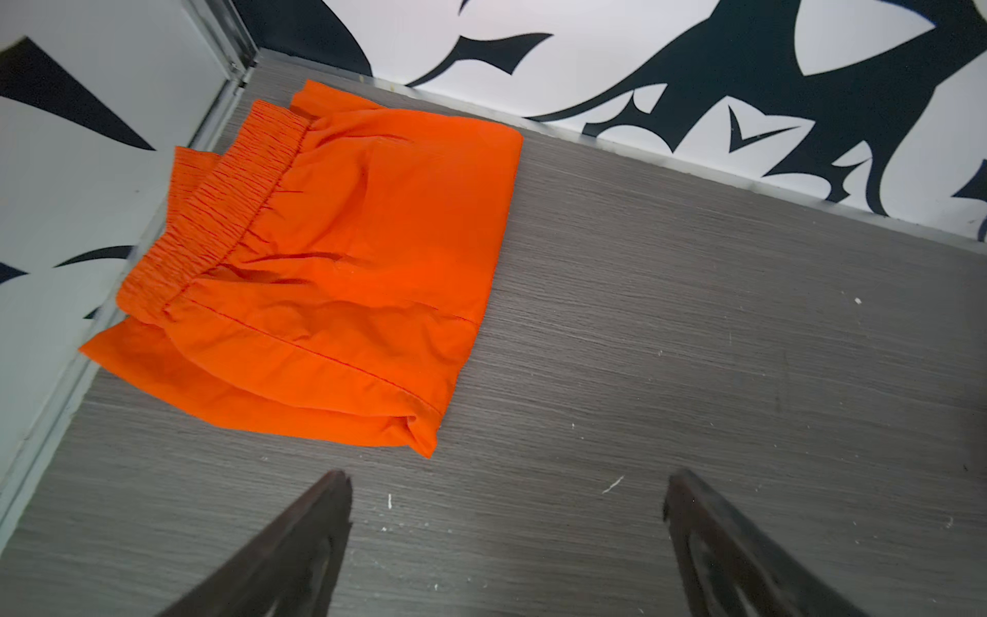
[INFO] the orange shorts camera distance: 28.4 cm.
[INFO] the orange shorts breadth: 26.7 cm.
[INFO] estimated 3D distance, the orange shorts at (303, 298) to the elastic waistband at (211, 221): 9.8 cm.
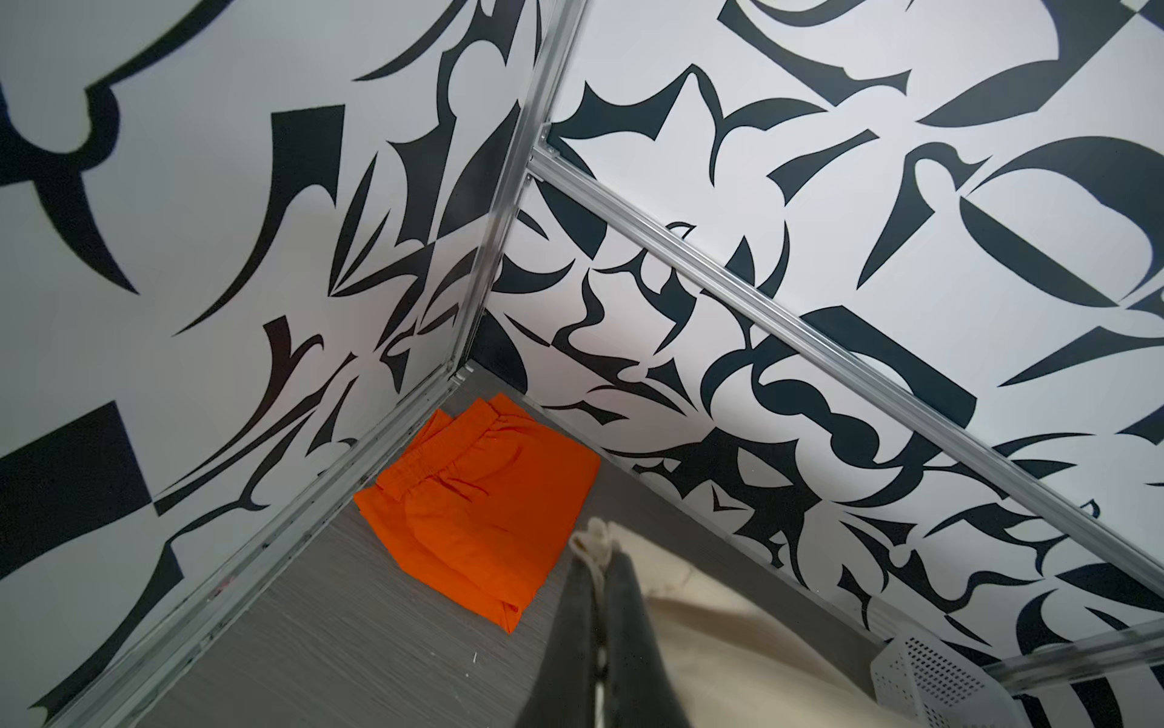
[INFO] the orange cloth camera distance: 59.9 cm.
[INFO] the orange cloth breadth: 27.5 cm.
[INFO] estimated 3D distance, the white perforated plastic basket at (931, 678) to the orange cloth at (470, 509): 89.3 cm.
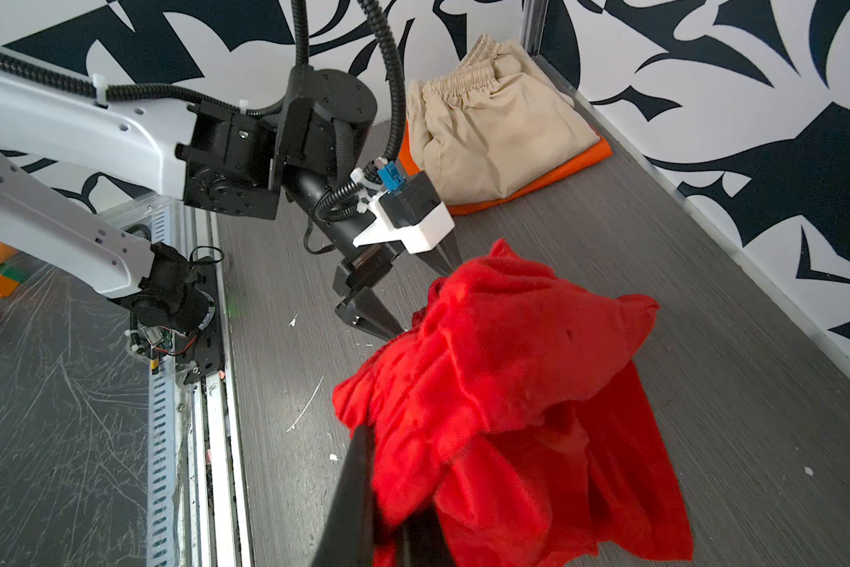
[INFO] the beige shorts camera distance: 57.7 cm.
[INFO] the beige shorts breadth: 24.7 cm.
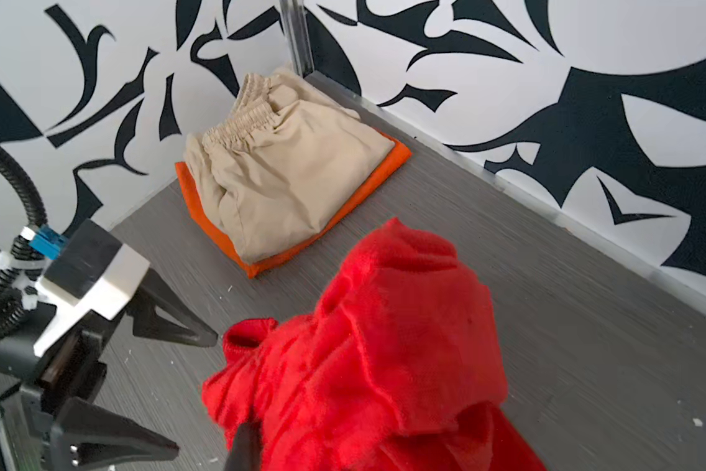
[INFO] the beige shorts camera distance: 63.6 cm.
